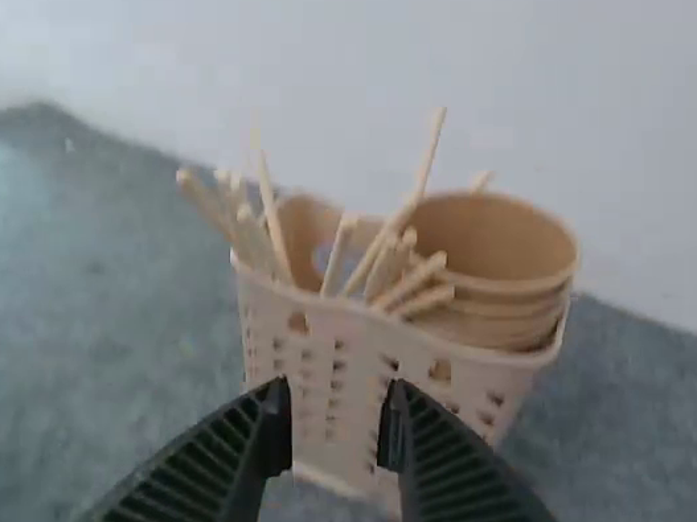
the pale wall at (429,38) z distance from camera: 18.7 inches
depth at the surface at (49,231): 20.5 inches
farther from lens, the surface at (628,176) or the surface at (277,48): The surface at (277,48)
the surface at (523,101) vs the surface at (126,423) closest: The surface at (126,423)
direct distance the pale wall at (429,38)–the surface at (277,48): 5.7 inches
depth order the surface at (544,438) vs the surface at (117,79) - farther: The surface at (117,79)
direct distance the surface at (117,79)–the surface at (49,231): 8.7 inches
